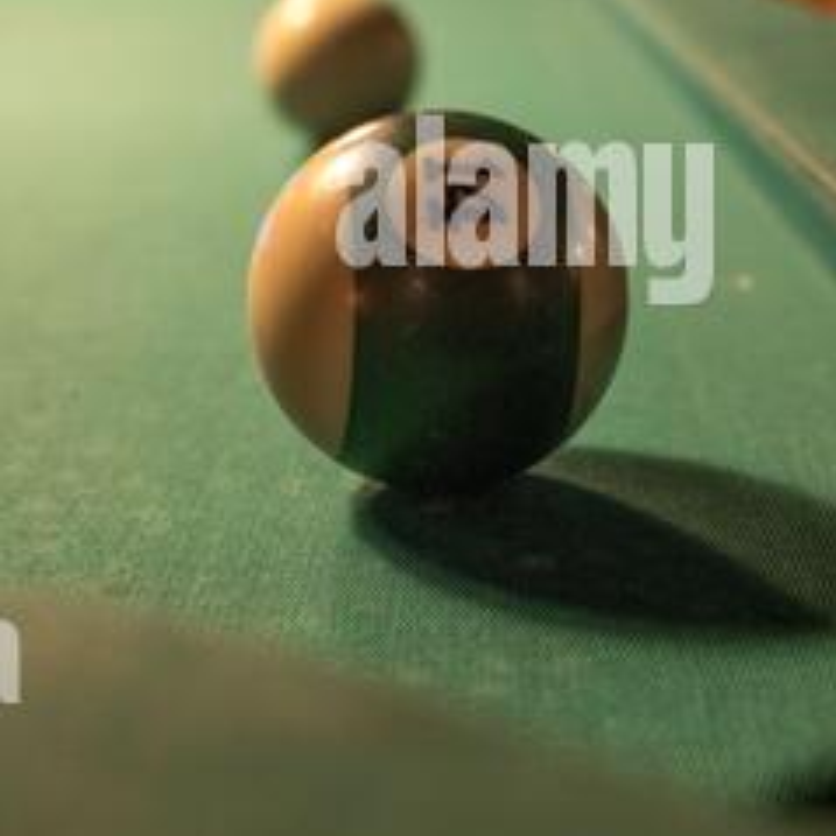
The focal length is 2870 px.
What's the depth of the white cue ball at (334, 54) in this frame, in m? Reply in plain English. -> About 0.988 m from the camera.
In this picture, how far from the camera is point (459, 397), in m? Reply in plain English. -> It's roughly 0.636 m from the lens.
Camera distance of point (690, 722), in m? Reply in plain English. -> Looks like 0.554 m.
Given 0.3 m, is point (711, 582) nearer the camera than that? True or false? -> False
